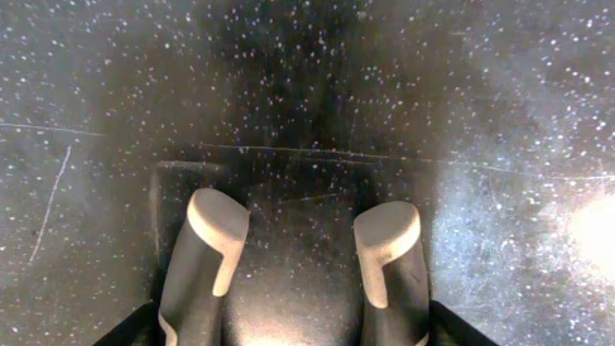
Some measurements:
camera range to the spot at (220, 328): 9cm
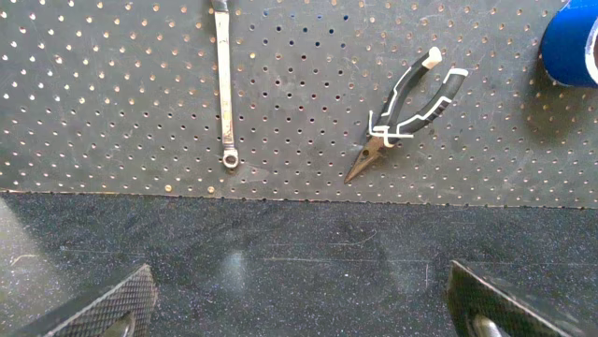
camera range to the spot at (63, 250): 29cm
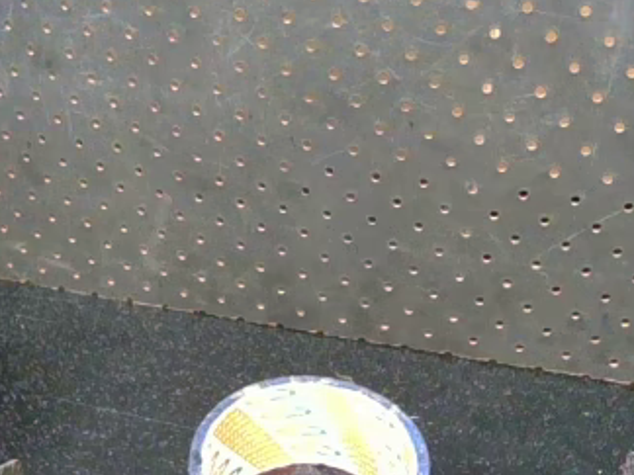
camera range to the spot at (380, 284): 37cm
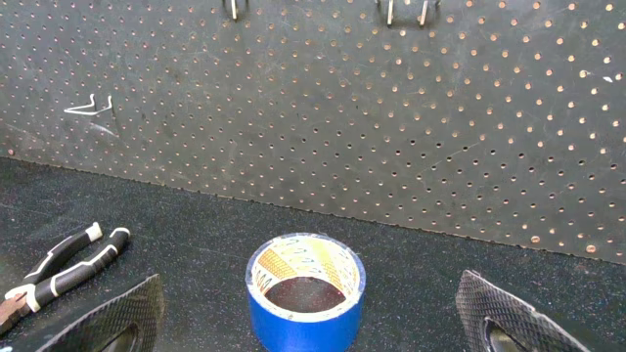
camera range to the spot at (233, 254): 33cm
